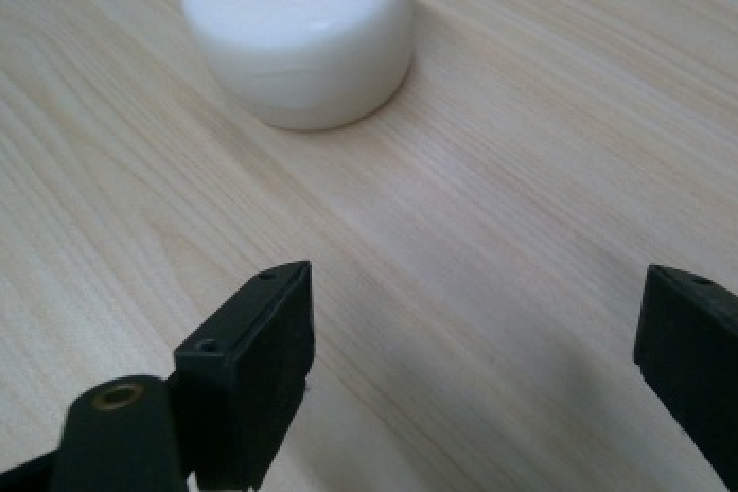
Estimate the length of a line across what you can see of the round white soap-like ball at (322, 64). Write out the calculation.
Actual span ≈ 5.6 cm
Endpoints: (211, 64), (408, 64)
Apparent span = 408 - 211 = 197 px
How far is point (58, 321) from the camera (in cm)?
12.9
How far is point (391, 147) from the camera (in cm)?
14.7
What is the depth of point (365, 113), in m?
0.14
